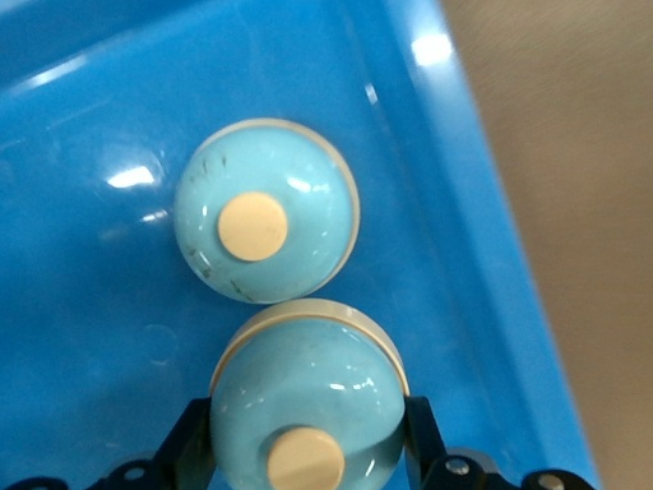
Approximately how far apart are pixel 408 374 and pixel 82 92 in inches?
6.35

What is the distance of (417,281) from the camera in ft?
0.612

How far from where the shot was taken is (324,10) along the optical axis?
0.557 ft

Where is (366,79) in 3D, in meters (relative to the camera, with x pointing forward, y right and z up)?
(0.174, 0.014, 0.058)

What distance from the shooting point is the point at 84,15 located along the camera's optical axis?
16.0 cm

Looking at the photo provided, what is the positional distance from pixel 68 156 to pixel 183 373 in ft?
0.307

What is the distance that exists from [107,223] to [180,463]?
0.334 feet

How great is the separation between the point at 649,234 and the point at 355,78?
0.124m

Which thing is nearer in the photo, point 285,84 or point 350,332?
point 350,332

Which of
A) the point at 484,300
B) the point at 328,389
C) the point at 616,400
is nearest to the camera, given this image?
the point at 328,389

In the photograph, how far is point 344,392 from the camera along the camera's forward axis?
133mm

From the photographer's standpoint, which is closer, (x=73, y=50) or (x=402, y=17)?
(x=402, y=17)

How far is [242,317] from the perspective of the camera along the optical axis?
19.3cm

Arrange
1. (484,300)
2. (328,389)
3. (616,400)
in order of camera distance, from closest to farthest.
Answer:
(328,389) → (484,300) → (616,400)

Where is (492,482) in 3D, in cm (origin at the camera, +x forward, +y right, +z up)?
(11.2, 3.8, -5.5)

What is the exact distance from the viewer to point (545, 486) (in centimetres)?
10.2

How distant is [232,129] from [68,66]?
0.069 meters

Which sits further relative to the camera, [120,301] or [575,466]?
[120,301]

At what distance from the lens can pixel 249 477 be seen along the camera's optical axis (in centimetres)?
13.6

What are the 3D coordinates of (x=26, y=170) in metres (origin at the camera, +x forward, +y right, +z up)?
(0.186, -0.112, 0.028)

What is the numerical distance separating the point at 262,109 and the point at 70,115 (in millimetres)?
70

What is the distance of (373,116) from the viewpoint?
0.176m

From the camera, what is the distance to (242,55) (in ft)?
0.572
